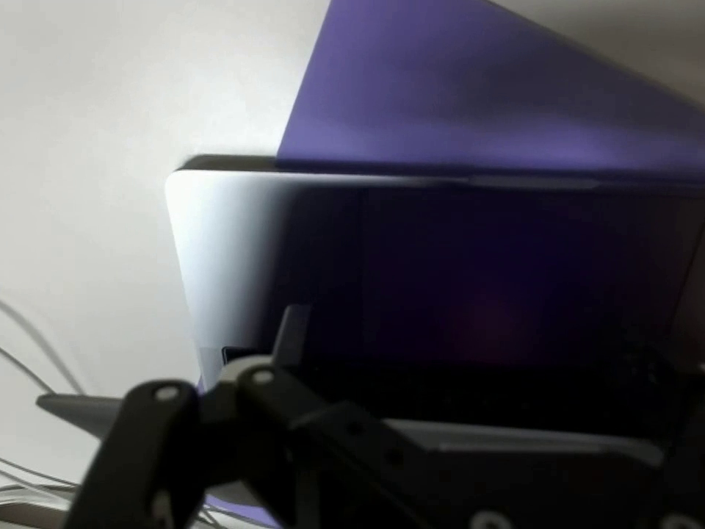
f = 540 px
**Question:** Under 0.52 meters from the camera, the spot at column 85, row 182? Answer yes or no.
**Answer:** Yes

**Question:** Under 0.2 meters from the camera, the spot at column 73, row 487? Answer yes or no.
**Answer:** No

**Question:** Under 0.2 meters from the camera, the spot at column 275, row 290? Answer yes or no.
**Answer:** No

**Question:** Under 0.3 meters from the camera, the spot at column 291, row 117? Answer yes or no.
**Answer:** Yes

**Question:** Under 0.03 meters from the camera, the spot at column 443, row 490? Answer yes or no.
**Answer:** No

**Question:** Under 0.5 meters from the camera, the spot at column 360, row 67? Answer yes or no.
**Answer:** Yes

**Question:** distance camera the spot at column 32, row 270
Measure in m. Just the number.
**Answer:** 0.273

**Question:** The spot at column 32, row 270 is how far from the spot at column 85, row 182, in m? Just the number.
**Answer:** 0.063

